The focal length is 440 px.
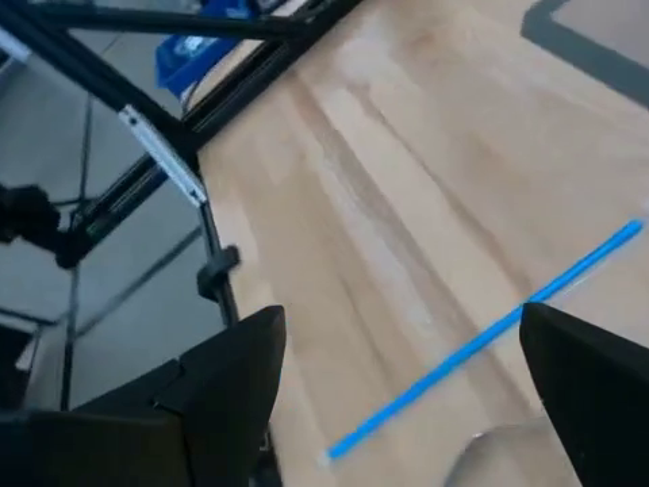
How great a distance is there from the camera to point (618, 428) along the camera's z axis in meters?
0.067

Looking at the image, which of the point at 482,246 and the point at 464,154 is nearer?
the point at 482,246

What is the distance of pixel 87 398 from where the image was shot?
207.0cm

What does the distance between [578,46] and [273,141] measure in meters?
0.338

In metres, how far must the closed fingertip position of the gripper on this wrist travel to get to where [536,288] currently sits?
0.210

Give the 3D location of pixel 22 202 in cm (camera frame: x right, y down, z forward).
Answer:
(-41.2, -5.6, 62.7)

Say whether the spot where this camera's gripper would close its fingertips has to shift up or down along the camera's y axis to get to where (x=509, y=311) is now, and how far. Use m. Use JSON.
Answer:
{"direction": "down", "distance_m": 0.027}

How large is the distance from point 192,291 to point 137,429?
199.4 centimetres

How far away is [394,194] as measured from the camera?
1.277 feet

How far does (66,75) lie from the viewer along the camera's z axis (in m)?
0.524

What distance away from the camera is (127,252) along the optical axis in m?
2.486

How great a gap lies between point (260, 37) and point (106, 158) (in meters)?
2.949

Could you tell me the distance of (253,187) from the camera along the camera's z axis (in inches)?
20.58

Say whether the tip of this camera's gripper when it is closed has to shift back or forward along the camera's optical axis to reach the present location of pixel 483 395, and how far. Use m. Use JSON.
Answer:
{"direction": "forward", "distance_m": 0.161}

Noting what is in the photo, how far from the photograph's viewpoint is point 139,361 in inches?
77.23

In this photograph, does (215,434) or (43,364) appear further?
(43,364)

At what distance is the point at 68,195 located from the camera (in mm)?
3197

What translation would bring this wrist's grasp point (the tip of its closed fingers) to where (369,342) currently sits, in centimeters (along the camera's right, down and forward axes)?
(1.6, 5.8, 22.8)

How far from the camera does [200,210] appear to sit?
1.859 feet

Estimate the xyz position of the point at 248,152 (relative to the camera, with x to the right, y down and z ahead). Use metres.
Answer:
(-0.095, -0.116, 0.563)

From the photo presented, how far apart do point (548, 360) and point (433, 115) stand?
35.3 cm

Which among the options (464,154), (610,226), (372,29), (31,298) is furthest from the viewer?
(31,298)

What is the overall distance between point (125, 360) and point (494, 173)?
206.4 cm

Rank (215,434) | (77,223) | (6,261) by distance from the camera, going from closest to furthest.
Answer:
(215,434), (77,223), (6,261)

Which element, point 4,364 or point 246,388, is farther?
point 4,364

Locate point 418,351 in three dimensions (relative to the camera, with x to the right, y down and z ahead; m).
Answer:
(0.068, 0.077, 0.309)

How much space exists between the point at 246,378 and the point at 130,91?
576mm
